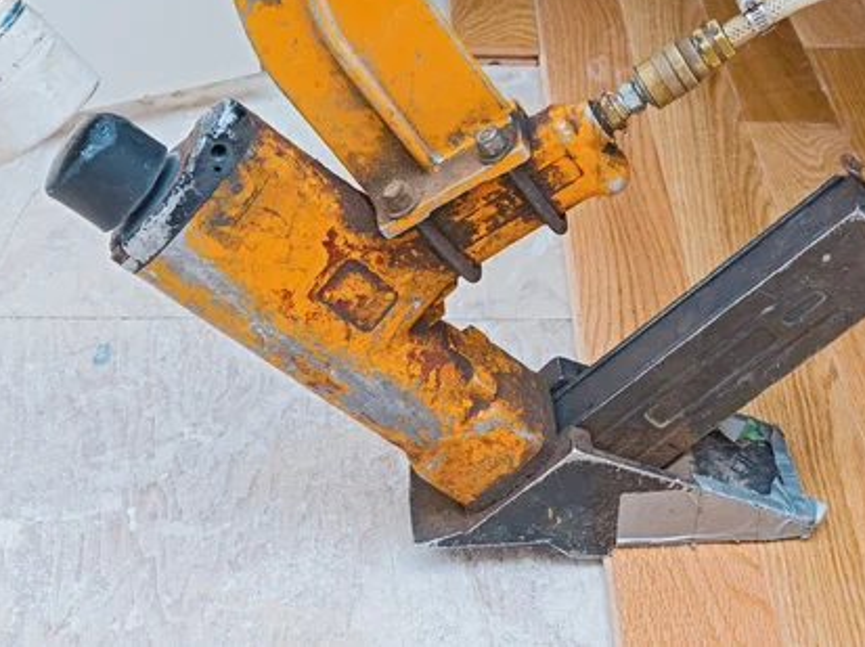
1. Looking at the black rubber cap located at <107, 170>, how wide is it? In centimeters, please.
about 5.2 centimeters
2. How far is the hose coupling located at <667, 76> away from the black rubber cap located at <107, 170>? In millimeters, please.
about 273 millimeters
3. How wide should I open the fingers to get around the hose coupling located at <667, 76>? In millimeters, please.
about 24 millimeters
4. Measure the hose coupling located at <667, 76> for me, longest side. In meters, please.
about 0.073 meters
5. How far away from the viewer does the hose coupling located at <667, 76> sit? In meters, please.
about 0.879 meters
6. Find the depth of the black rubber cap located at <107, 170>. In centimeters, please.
about 85.8 centimeters
